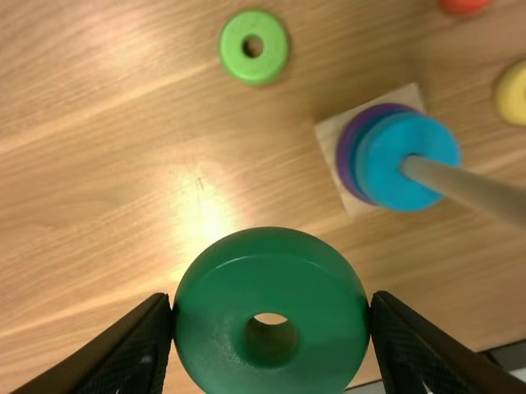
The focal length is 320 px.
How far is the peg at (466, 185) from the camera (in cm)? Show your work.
Physical size: about 1.4 cm
Edges: (460, 203), (472, 172)
Size in the image = sqrt((472 - 460)^2 + (203 - 172)^2) = 33 px
Depth = focal length * physical size / size in the image = 320 * 1.4 / 33 = 13.6 cm
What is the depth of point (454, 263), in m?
0.30
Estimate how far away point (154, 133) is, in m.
0.27
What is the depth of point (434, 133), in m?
0.19
